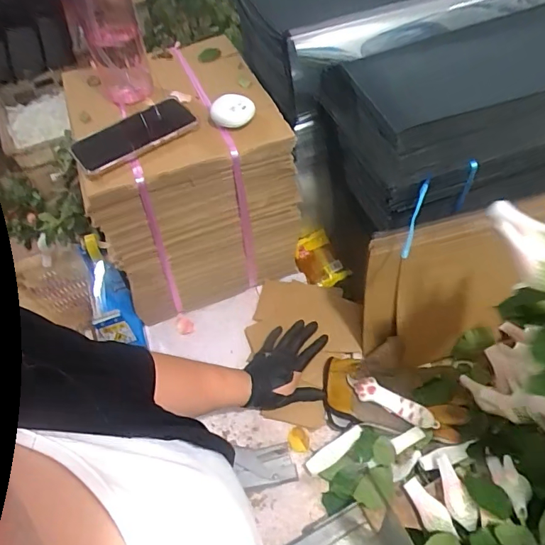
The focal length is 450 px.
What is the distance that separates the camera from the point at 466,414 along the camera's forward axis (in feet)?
2.048

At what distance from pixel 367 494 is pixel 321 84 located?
55.7 cm

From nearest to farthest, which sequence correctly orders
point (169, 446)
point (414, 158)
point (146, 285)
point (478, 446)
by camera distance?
point (169, 446)
point (414, 158)
point (478, 446)
point (146, 285)

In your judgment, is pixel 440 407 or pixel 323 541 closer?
pixel 323 541

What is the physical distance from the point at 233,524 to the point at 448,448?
1.277ft

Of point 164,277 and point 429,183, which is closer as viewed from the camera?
point 429,183

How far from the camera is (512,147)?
55.6 centimetres

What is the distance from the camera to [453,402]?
2.085 ft

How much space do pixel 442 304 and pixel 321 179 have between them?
0.949ft

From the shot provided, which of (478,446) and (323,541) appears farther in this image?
(478,446)

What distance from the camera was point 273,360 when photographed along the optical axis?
0.676 m

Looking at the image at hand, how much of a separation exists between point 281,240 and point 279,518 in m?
0.403

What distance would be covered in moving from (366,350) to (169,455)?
0.439 metres

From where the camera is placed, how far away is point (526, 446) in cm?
57.6

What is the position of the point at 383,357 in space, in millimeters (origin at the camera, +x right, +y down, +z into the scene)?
(163, 124, 664)

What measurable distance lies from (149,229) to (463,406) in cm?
49.9

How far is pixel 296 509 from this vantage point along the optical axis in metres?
0.587

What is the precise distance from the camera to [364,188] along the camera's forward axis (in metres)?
0.646

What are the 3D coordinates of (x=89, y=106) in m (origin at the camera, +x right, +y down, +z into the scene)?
(-0.258, -0.234, 0.637)

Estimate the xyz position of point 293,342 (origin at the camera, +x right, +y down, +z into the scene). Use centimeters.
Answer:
(3.3, 11.1, 71.9)

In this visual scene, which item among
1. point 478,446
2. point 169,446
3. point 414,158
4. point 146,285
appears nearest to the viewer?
point 169,446

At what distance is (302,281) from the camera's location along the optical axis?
0.802 meters

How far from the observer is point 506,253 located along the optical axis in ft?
1.995
